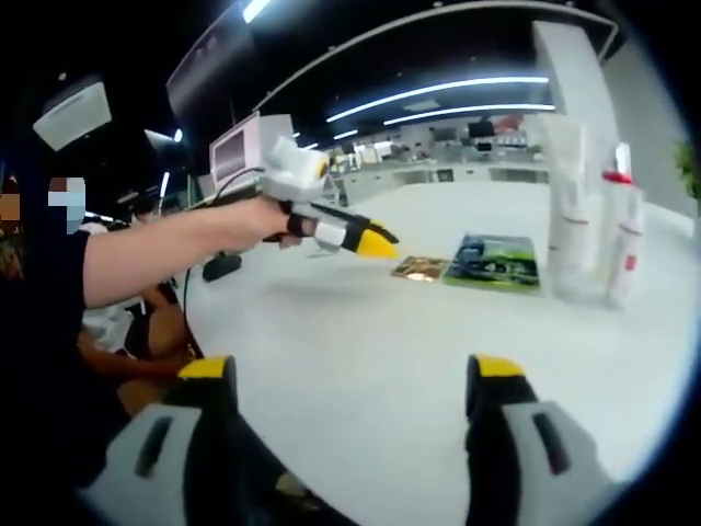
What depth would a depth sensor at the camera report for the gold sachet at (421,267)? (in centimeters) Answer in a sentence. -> It's about 29.6 centimetres away.
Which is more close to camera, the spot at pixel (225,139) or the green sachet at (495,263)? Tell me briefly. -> Closer: the green sachet at (495,263)
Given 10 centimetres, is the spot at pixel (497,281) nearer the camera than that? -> no
